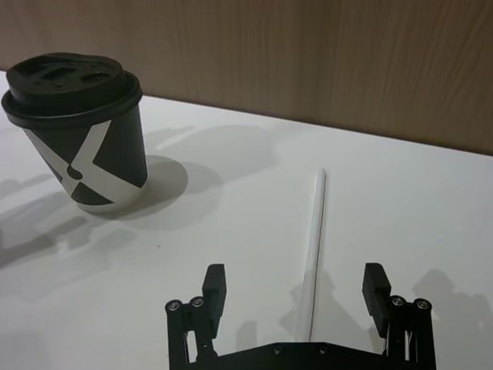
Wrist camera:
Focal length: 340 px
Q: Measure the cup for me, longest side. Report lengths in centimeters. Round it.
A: 12cm.
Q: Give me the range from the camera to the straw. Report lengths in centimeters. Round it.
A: 28cm.
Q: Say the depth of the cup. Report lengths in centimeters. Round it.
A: 22cm.
